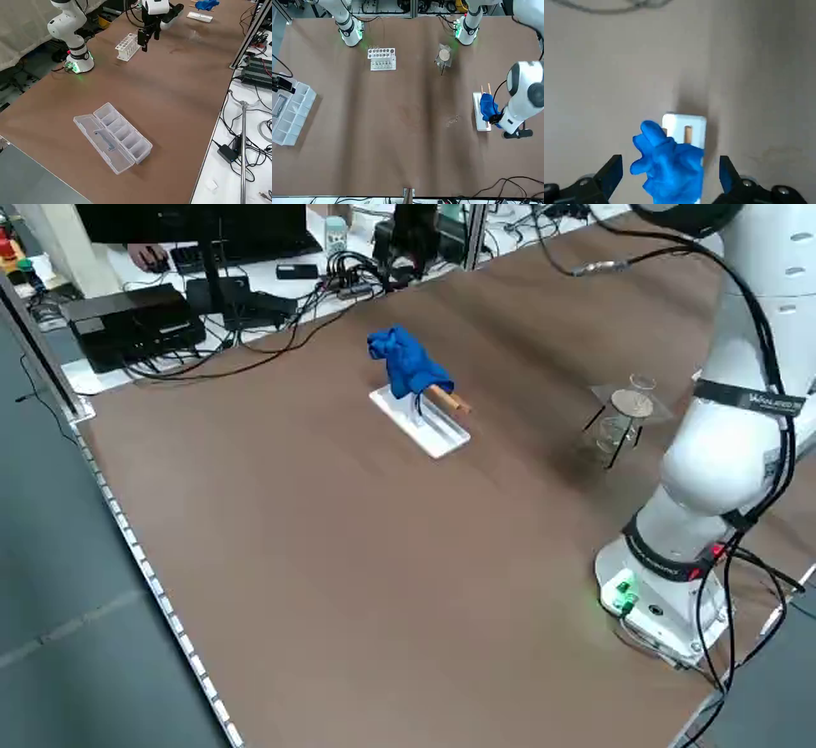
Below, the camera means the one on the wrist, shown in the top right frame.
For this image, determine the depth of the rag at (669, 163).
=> around 0.250 m
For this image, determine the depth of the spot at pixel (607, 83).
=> around 0.450 m
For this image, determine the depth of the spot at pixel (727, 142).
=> around 0.409 m
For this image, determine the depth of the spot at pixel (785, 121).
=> around 0.379 m
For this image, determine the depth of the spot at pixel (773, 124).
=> around 0.385 m
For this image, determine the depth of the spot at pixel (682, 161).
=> around 0.274 m
